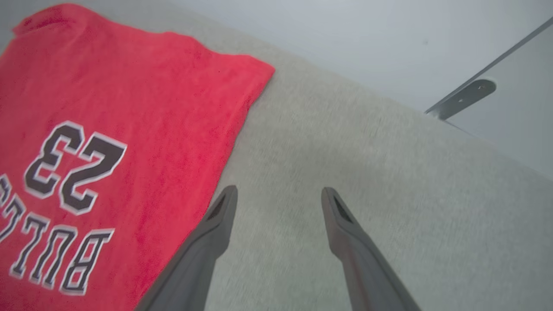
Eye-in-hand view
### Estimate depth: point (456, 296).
Approx. 8.4 in.

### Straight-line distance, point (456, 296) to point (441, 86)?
Approx. 14.6 in.

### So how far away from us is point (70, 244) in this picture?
Approx. 7.8 in.

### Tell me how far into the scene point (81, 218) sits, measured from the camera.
Approx. 8.1 in.

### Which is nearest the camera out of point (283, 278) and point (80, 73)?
Point (283, 278).

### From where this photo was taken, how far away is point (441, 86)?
Approx. 16.2 in.

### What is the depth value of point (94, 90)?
Approx. 9.6 in.

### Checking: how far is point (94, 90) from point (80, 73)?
Approx. 1.3 in.

